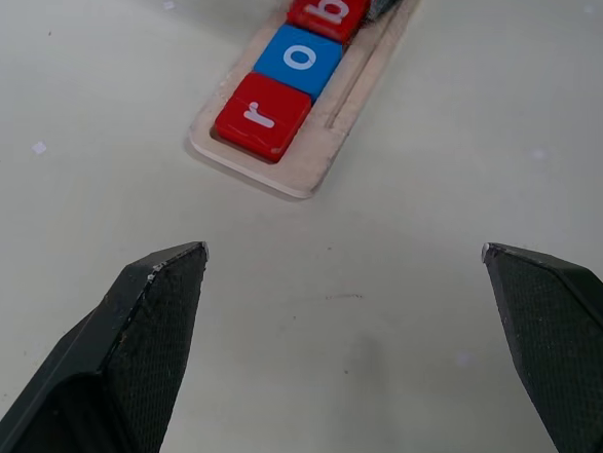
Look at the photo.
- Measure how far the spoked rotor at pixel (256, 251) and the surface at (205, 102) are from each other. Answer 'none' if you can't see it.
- none
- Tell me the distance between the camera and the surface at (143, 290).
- ~0.071 m
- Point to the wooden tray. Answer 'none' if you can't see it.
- (362, 76)
